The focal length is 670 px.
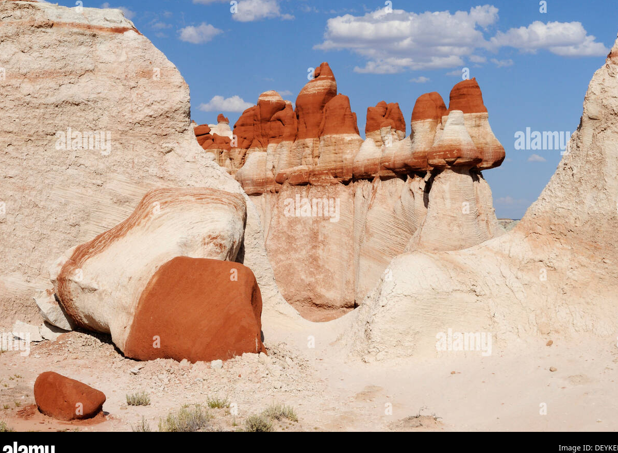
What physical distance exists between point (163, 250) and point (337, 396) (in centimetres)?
293

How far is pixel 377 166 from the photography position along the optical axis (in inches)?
812

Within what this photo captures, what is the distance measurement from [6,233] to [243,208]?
3618mm

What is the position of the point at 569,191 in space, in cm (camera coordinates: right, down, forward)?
(372, -50, 950)

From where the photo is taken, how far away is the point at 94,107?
432 inches

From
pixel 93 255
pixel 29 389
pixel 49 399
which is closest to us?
pixel 49 399

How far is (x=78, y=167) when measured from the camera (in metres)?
10.7

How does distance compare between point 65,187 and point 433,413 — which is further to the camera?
point 65,187

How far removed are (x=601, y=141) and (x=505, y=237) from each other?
6.36ft

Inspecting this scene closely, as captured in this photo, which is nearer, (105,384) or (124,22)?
(105,384)

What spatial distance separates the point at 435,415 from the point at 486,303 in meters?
2.94

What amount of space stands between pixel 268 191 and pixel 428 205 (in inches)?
339

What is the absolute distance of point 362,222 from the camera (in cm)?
2110

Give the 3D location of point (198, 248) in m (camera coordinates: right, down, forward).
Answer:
(-1.49, 0.29, 8.94)

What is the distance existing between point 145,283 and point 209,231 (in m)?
1.26

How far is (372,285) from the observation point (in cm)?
2024

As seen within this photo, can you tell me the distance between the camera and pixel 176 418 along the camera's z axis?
6.17 meters

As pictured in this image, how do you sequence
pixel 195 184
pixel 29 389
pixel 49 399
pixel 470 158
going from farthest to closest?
pixel 470 158 → pixel 195 184 → pixel 29 389 → pixel 49 399

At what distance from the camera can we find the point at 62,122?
426 inches

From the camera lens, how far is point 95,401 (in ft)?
20.3

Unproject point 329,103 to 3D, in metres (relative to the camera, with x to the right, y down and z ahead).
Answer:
(0.70, -4.26, 23.07)

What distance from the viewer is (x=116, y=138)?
11.0 metres

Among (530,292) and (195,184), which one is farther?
(195,184)
